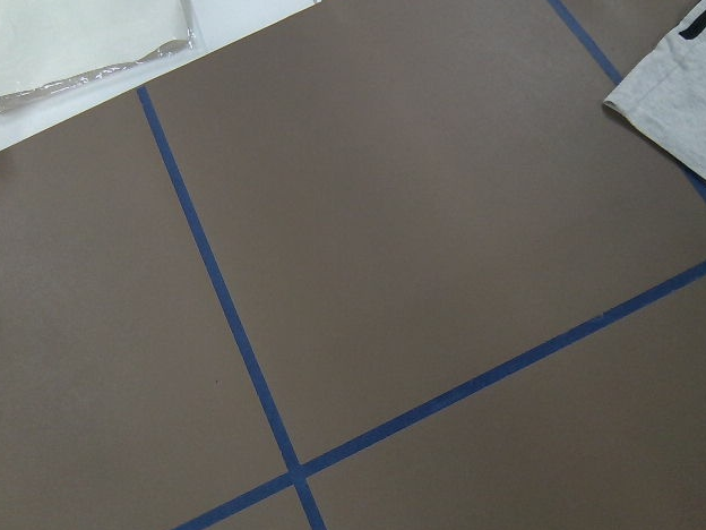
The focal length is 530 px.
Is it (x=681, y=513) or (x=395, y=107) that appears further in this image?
(x=395, y=107)

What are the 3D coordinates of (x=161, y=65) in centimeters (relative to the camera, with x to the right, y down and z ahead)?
(-24.0, -25.0, 65.7)

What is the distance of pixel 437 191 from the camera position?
464 mm

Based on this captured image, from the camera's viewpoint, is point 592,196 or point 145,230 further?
point 145,230

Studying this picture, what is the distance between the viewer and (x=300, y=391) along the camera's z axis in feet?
1.390

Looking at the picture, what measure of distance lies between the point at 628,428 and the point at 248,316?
309mm

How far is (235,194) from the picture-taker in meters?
0.483

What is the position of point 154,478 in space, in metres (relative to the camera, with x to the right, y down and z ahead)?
(-0.157, 0.169, 0.414)

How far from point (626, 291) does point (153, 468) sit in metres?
0.402

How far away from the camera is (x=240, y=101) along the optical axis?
512 millimetres

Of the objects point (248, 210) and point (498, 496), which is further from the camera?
point (248, 210)

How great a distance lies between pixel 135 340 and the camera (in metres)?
0.450

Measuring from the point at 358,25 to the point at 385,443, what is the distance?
1.297ft

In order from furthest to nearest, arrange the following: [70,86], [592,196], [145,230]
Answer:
[70,86]
[145,230]
[592,196]

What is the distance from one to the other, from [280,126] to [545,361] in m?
0.315

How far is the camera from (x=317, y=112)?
19.67 inches

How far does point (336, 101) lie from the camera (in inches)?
19.74

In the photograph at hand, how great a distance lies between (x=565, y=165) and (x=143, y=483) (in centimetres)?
43.8

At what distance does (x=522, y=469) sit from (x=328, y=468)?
14.5cm

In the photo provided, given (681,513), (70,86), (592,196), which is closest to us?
(681,513)

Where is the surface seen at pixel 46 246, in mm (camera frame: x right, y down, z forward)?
(-284, -17, 486)

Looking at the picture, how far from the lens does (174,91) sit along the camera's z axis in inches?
20.61

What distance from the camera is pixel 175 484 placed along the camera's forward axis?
41.1cm
